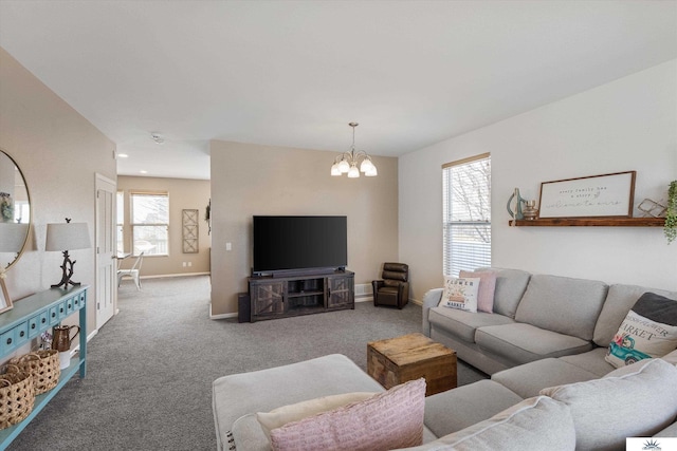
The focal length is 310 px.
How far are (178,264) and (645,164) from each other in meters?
9.10

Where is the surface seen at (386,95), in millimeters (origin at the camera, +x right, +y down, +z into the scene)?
(476, -1288, 3107)

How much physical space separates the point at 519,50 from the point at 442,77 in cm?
60

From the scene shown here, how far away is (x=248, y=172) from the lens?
16.2 ft

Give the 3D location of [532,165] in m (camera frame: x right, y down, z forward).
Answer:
(2.17, -0.67, 3.51)

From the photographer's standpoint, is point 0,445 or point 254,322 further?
point 254,322

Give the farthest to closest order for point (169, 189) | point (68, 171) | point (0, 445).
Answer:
point (169, 189) → point (68, 171) → point (0, 445)

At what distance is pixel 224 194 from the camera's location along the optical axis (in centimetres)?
478

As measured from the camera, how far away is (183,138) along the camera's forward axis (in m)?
4.68

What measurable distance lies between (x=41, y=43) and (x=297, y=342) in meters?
3.48

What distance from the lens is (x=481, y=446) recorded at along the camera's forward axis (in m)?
0.76

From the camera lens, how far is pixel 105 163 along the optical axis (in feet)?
14.6

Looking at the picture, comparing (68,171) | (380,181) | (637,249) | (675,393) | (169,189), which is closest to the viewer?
(675,393)

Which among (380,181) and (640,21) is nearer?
(640,21)

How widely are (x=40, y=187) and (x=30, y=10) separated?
155cm

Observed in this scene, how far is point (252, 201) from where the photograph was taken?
4973mm

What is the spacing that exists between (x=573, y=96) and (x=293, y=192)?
382 cm

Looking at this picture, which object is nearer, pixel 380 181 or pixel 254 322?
pixel 254 322

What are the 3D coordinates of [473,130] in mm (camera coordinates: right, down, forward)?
(1824, -1287, 4246)

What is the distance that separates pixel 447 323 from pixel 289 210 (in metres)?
3.10

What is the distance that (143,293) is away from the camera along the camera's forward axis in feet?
21.0

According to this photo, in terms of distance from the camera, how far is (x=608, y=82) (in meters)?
2.84

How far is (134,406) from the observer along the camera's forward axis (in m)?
2.43
